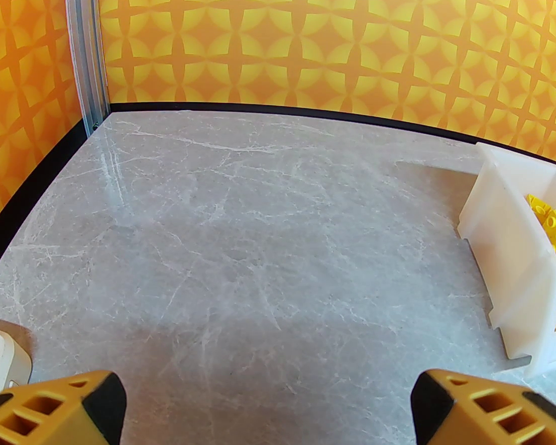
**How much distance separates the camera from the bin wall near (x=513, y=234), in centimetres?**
19.1 cm

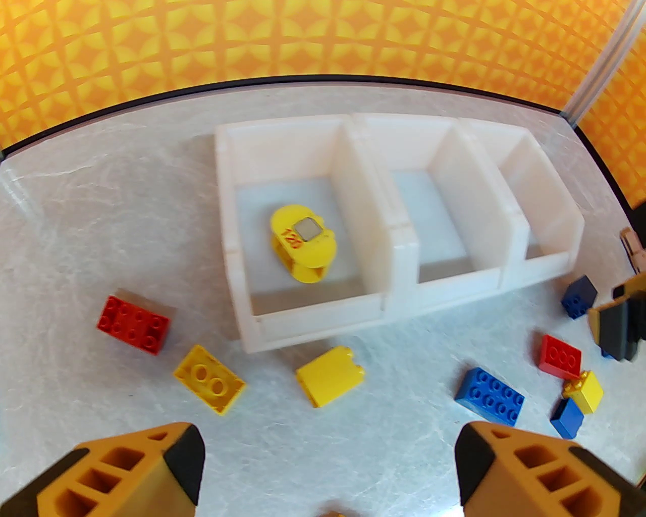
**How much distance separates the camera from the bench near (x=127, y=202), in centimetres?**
30.6 cm

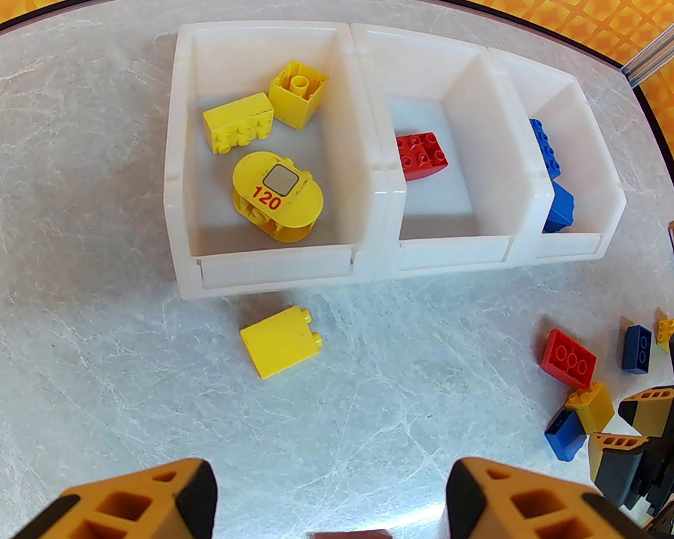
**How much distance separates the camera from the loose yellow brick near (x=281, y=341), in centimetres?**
23.1 cm

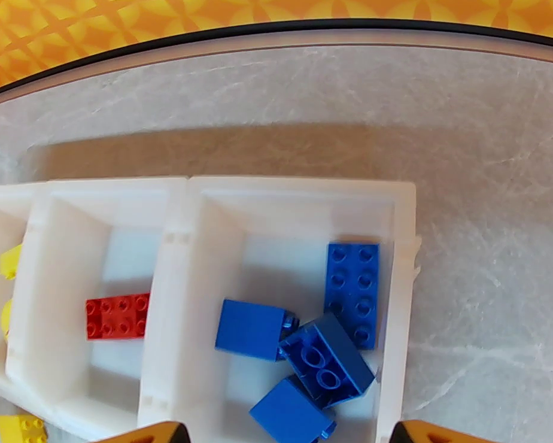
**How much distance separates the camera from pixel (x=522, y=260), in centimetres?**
23.2 cm

